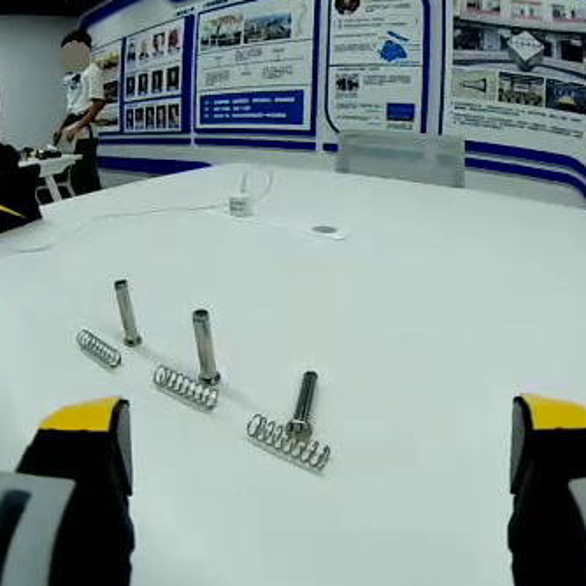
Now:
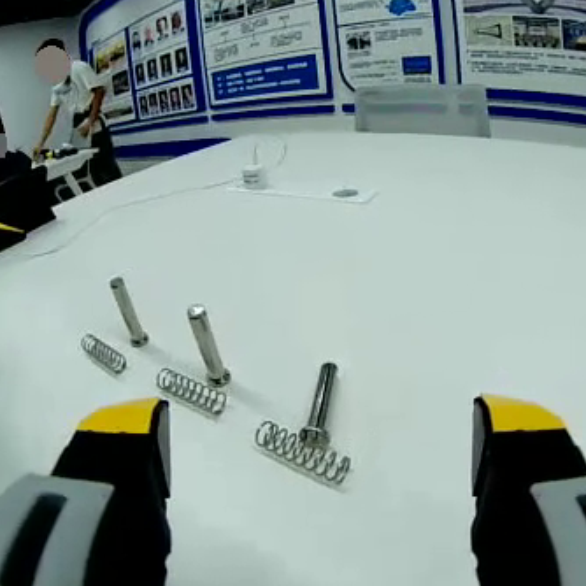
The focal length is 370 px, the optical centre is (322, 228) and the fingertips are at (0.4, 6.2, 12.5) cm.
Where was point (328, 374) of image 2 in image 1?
[310, 380]
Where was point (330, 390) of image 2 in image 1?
[311, 394]
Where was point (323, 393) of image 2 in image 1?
[305, 396]
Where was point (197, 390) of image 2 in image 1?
[191, 387]
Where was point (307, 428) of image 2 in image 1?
[293, 422]
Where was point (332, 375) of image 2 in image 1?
[313, 382]
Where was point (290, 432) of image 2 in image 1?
[277, 424]
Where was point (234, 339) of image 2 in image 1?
[224, 346]
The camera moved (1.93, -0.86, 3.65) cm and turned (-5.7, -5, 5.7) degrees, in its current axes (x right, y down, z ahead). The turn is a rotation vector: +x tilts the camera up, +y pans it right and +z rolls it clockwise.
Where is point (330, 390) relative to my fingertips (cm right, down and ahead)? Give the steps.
Same point in image 1: (311, 394)
Lens distortion: large, but it has little effect on this depth
Without the rotation = (311, 394) rotated by (5.7, 5, -5.7) degrees = (357, 351)
Shift in y = 351 - 390 = -39 px
Pixels from centre = 351 - 228 = 123 px
Depth = (focal length · move down - pixels from centre · move ahead) / shift = (370 · (-0.86) - 123 · 3.65) / (-39) = (-318.2 - 448.95) / (-39) = -767.15 / (-39) = 19.7 cm
Right of the camera ≈ 0.5 cm
Down from the camera ≈ 9.2 cm
Offset = (right, down, depth) - fingertips = (0.5, 9.2, 19.7) - (0.4, 6.2, 12.5) = (0.1, 3.0, 7.2) cm
Between the fingers? no
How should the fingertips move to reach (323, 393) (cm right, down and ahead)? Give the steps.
Same point in image 1: (305, 396)
Lens distortion: large, but it has little effect on this depth
Without the rotation = (305, 396) rotated by (5.7, 5, -5.7) degrees = (352, 353)
Shift in y = 353 - 393 = -40 px
Pixels from centre = 353 - 228 = 125 px
Depth = (focal length · move down - pixels from centre · move ahead) / shift = (370 · (-0.86) - 125 · 3.65) / (-40) = (-318.2 - 456.25) / (-40) = -774.45 / (-40) = 19.4 cm
Right of the camera ≈ 0.1 cm
Down from the camera ≈ 9.3 cm
Offset = (right, down, depth) - fingertips = (0.1, 9.3, 19.4) - (0.4, 6.2, 12.5) = (-0.3, 3.1, 6.9) cm
Between the fingers? no
